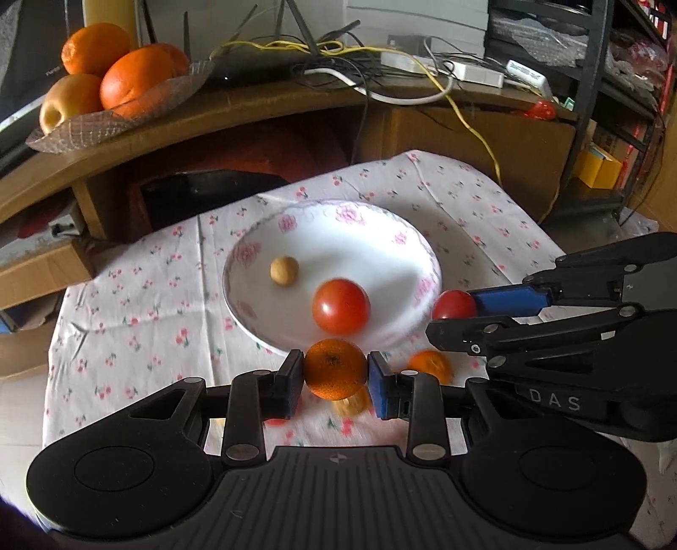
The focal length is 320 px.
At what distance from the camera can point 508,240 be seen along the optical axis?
1.084 ft

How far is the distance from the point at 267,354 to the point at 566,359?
0.21m

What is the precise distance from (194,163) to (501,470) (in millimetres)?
437

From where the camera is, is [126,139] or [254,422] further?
[126,139]

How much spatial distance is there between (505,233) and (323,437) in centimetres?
30.2

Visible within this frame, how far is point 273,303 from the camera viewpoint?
263 mm

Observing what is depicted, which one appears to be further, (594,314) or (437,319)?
(437,319)

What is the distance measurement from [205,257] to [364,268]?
16.8 cm

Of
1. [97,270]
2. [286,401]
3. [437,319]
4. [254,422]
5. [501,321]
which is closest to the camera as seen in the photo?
[254,422]

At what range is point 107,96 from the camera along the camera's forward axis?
0.669 ft

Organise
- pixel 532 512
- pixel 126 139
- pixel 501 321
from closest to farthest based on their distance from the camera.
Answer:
pixel 532 512, pixel 501 321, pixel 126 139

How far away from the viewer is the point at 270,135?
411mm

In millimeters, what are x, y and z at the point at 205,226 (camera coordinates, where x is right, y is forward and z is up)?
(-156, 345, 69)

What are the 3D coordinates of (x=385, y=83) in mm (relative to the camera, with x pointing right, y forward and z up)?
(60, 341, 257)

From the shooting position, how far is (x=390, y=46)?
0.51 m

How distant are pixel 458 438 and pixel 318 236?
227 millimetres

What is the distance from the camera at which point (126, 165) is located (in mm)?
356

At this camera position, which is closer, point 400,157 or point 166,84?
point 166,84

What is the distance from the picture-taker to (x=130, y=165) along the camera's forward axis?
1.182ft

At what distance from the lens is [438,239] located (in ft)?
1.09

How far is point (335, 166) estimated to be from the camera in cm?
49.0

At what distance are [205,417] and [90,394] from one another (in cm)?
21.5

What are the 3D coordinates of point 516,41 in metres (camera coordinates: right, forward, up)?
(0.436, 0.503, 0.596)
